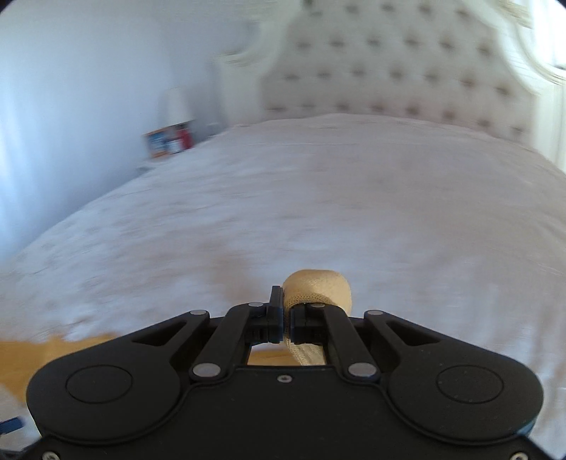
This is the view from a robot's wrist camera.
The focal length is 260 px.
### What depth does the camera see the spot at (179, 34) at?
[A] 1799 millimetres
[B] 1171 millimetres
[B] 1171 millimetres

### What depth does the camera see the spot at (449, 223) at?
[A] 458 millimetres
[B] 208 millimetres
[A] 458 millimetres

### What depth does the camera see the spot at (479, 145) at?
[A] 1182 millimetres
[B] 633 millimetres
[B] 633 millimetres

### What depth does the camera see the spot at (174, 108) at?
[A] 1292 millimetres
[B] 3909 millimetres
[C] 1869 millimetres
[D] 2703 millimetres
[A] 1292 millimetres

